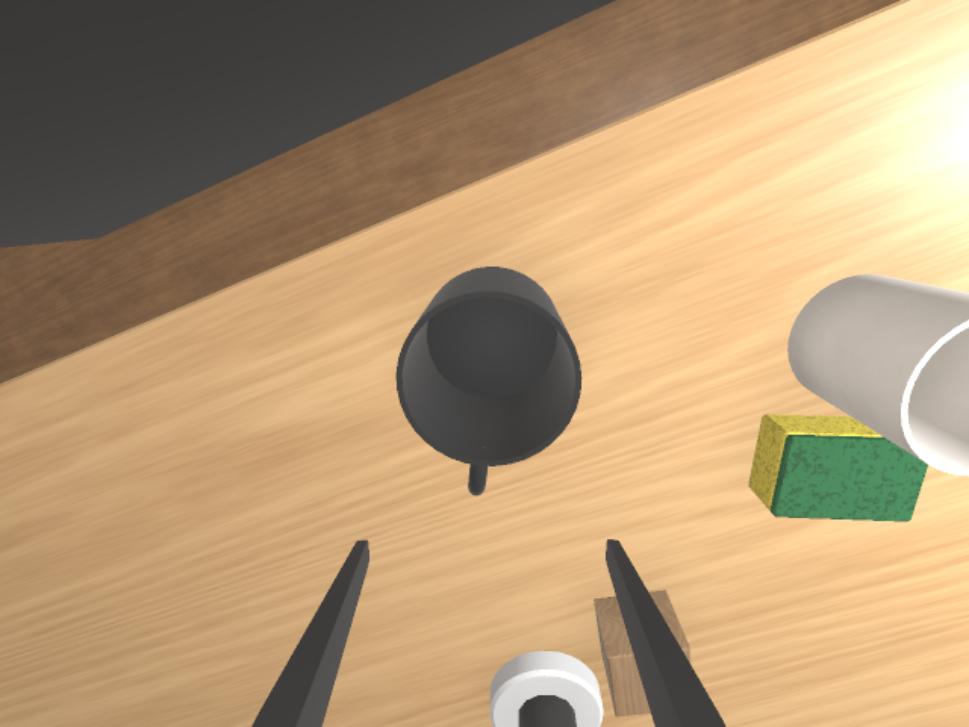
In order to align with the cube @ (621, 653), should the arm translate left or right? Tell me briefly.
Hmm, right.

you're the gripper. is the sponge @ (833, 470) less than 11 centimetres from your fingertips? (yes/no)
no

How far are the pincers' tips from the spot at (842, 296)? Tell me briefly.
26.8 centimetres, roughly.

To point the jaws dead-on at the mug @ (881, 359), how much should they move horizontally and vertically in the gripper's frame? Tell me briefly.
19.2 centimetres right and 2.7 centimetres up in the gripper's frame.

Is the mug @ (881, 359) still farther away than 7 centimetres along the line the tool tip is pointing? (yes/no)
yes

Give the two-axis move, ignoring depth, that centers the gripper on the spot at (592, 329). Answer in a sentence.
Shift 6.8 centimetres right and 2.1 centimetres up.

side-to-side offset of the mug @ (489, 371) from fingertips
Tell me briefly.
Something like 0.2 centimetres right.

